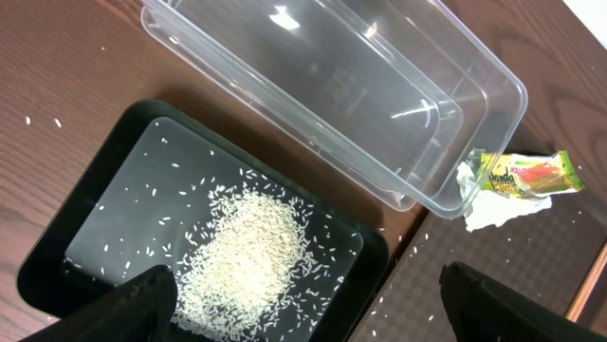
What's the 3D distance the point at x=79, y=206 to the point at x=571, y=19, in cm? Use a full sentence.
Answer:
A straight line from the point at x=79, y=206 to the point at x=571, y=19 would be 60.0 cm long.
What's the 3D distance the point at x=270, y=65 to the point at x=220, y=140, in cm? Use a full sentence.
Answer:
A straight line from the point at x=270, y=65 to the point at x=220, y=140 would be 8.8 cm long.
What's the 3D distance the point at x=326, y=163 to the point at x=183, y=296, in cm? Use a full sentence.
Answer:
A straight line from the point at x=326, y=163 to the point at x=183, y=296 would be 19.1 cm long.
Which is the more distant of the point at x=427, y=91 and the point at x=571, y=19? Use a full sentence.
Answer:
Of the two, the point at x=427, y=91 and the point at x=571, y=19, the farther is the point at x=571, y=19.
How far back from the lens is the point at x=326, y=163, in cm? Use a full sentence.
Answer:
Relative to the camera, the point at x=326, y=163 sits at a depth of 32.3 cm.
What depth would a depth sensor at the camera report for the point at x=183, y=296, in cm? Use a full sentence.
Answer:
The range from the camera to the point at x=183, y=296 is 29.3 cm.
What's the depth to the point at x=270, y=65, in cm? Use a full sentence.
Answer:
Measured from the camera, the point at x=270, y=65 is 30.0 cm away.
